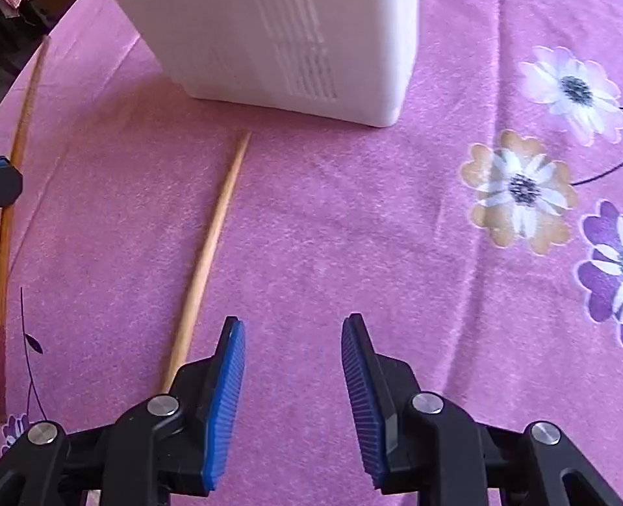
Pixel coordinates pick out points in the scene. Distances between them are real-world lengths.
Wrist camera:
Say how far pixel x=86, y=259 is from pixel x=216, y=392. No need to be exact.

Best guess: 169 mm.

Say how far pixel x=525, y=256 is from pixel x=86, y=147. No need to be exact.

Best guess: 272 mm.

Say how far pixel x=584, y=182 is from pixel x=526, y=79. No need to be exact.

Best guess: 70 mm.

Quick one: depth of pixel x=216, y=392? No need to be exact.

About 82 mm from the camera.

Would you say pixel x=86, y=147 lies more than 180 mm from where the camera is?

Yes.

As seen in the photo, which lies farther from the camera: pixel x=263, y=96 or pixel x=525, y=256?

Pixel x=263, y=96, I'd say.

